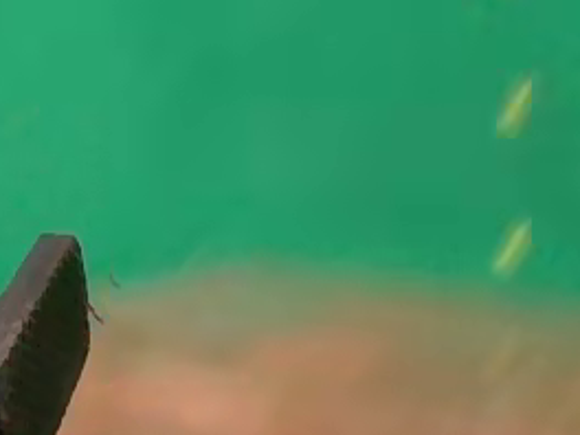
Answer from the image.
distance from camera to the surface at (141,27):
443 mm
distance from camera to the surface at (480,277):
414 mm
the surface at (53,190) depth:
448 mm
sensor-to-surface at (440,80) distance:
420 mm
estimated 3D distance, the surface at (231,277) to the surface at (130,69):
107 mm
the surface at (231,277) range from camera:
432 mm
